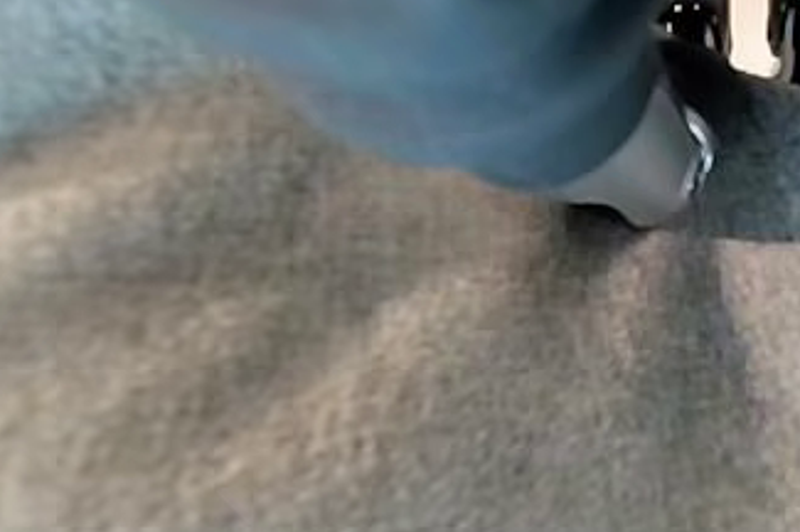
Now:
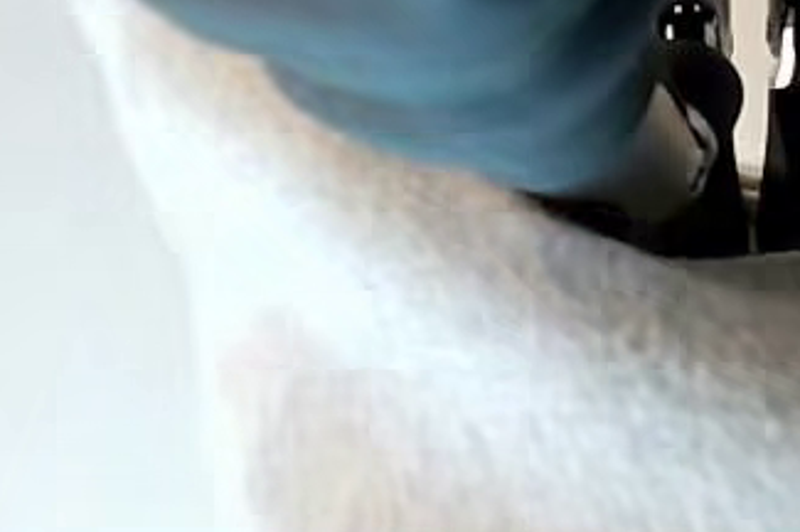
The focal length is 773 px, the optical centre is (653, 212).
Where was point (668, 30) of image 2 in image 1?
on the gripper
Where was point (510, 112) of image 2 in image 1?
on the gripper
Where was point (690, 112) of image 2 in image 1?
on the gripper
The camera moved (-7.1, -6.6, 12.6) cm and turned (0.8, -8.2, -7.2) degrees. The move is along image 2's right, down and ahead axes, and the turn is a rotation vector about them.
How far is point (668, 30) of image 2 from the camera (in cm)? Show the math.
Same point in image 1: it moves with the camera, so can't triangulate
Estimated depth ≈ 11.8 cm
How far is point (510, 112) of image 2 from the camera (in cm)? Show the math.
Same point in image 1: it moves with the camera, so can't triangulate
Estimated depth ≈ 7.3 cm
